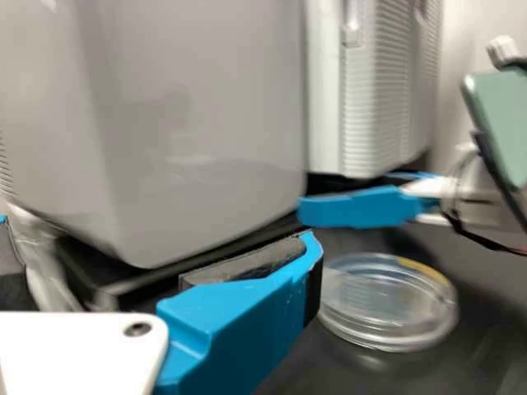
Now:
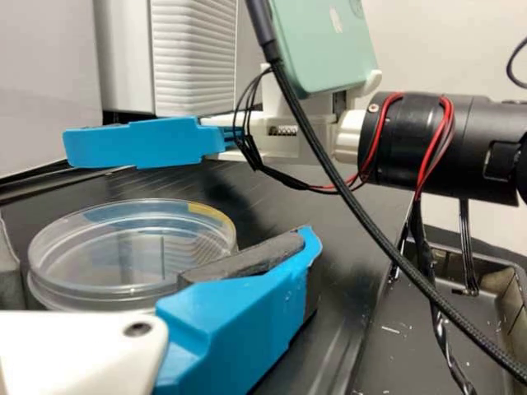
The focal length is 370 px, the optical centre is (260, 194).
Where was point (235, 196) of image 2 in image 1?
[427, 252]
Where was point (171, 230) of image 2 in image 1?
[389, 279]
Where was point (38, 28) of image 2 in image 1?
[273, 122]
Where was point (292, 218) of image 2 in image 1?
[488, 277]
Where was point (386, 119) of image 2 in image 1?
out of view
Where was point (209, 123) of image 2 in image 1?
[411, 194]
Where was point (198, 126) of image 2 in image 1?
[403, 197]
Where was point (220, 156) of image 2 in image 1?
[419, 220]
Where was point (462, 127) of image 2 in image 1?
out of view
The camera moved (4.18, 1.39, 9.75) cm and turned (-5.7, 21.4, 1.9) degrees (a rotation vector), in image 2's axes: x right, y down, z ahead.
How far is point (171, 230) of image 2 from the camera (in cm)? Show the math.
Same point in image 1: (389, 279)
Lens distortion: small
Without the rotation = (389, 279) rotated by (5.7, -21.4, -1.9) degrees = (247, 235)
Parallax in x = 247 − 171 = 76 px
Pixels from centre = 247 − 260 = -13 px
Depth = (focal length × move right − pixels from centre × move ahead) ÷ parallax = (370 × 4.18 − (-13) × 9.75) ÷ 76 = (1546.6 − (-126.75)) ÷ 76 = 1673.35 ÷ 76 = 22.0 cm
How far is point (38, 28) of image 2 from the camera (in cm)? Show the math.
Same point in image 1: (273, 122)
Lens distortion: small
Without the rotation = (273, 122) rotated by (5.7, -21.4, -1.9) degrees = (125, 79)
Parallax in x = 125 − 38 = 87 px
Pixels from centre = 125 − 260 = -135 px
Depth = (focal length × move right − pixels from centre × move ahead) ÷ parallax = (370 × 4.18 − (-135) × 9.75) ÷ 87 = (1546.6 − (-1316.25)) ÷ 87 = 2862.85 ÷ 87 = 32.9 cm
